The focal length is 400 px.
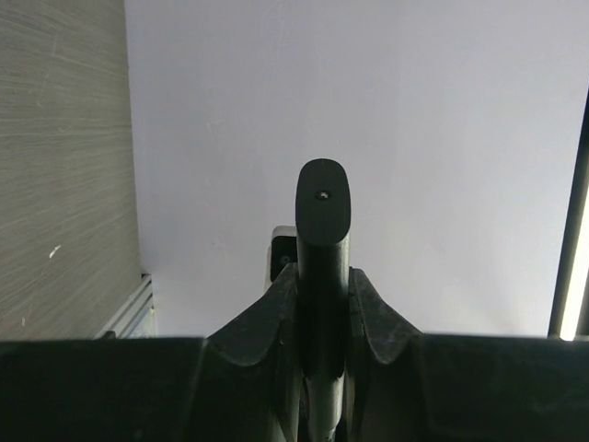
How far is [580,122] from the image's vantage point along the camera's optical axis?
0.804 meters

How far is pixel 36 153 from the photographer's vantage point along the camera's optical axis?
45.2cm

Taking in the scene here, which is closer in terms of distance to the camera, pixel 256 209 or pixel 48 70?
pixel 48 70

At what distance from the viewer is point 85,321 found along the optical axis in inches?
22.42

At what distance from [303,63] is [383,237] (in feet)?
1.268

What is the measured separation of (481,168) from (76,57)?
74.4 centimetres

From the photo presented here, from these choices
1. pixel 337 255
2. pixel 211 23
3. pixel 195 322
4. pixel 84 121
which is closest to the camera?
pixel 337 255

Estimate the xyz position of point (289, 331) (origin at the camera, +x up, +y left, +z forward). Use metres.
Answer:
(-0.025, 0.001, 0.089)

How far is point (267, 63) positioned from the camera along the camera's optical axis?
2.455ft

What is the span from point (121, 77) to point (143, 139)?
0.116 m

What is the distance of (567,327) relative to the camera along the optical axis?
2321 mm

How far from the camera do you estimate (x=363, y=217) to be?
82.9cm

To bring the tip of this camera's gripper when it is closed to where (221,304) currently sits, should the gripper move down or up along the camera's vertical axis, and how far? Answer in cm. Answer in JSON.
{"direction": "down", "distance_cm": 15.7}

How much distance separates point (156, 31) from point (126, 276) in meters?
0.434

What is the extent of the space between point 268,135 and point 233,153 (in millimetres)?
76

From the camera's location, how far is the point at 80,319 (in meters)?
0.554

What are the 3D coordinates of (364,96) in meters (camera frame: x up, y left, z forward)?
(0.245, -0.139, 0.771)

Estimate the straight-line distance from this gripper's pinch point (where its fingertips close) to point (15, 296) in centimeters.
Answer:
40.2

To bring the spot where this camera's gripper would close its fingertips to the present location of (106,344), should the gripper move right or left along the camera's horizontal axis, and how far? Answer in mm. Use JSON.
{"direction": "left", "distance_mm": 26}

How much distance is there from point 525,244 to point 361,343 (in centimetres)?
94.3

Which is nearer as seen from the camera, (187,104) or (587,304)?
(187,104)

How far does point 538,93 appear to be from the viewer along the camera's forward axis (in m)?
0.784

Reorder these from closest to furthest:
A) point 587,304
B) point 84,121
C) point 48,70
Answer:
1. point 48,70
2. point 84,121
3. point 587,304

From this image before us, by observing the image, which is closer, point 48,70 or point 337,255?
point 337,255

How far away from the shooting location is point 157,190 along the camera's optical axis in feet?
2.579

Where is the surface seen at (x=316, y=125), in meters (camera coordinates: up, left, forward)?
(0.187, -0.044, 0.780)

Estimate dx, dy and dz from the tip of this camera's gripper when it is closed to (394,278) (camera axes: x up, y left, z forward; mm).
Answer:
(-109, -213, 718)
